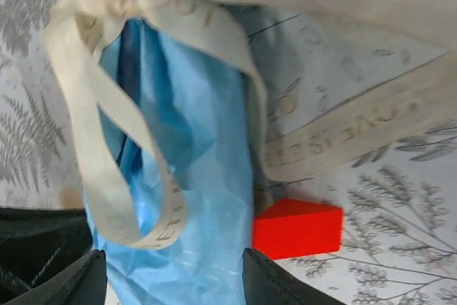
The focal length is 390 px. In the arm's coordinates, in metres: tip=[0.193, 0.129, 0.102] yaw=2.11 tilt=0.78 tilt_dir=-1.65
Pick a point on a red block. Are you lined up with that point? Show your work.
Red block: at (298, 226)
Going straight down, the gripper lands at: (240, 209)
Offset right in the image ~ 0.018 m
Offset up in the image ~ -0.017 m
Image right, in the arm's axes = (cos(yaw), sin(yaw)) = (cos(2.11), sin(2.11)) = (-0.513, 0.858)
Image up, in the arm's axes = (-sin(yaw), cos(yaw)) = (-0.858, -0.513)
Move = offset right * image right + offset up * image up = 0.018 * (-0.513, 0.858) + (-0.017) * (-0.858, -0.513) = (0.005, 0.024) m
Target = tip + move = (0.193, 0.129) + (0.005, 0.024) = (0.198, 0.153) m
Distance to move = sqrt(0.005**2 + 0.024**2) = 0.025 m
Lined up (within 0.02 m)? 0.025 >= 0.02, so no
